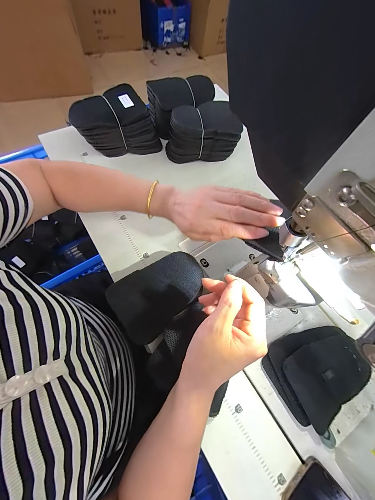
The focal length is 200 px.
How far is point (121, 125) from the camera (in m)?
0.403
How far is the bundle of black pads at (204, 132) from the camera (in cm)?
46.4
